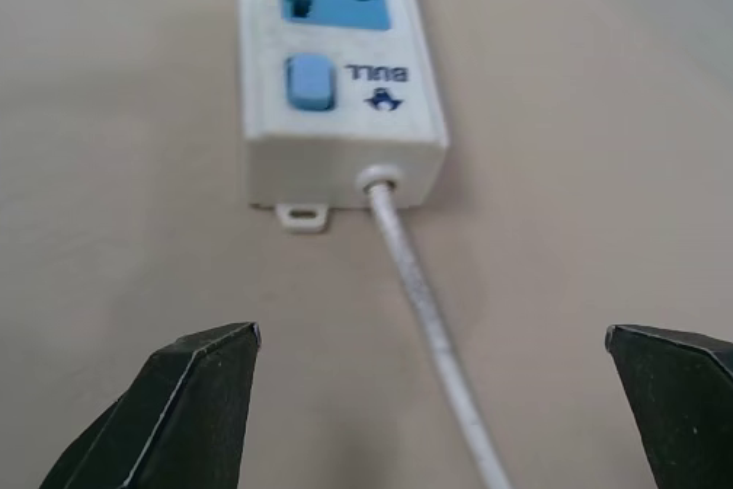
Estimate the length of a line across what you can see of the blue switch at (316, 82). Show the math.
Physical span ≈ 1.3 cm
Opposite edges: (287, 82), (333, 82)
Span in pixels = 333 − 287 = 46 px
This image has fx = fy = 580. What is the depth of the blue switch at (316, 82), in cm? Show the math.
Distance from the camera = focal length × physical span ÷ span in pixels = 580 × 1.3 ÷ 46 = 16.4 cm
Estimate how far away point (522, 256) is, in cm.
18.4
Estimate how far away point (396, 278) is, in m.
0.178
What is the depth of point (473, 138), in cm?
20.4
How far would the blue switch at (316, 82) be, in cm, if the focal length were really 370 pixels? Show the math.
Distance from the camera = focal length × physical span ÷ span in pixels = 370 × 1.3 ÷ 46 = 10.5 cm
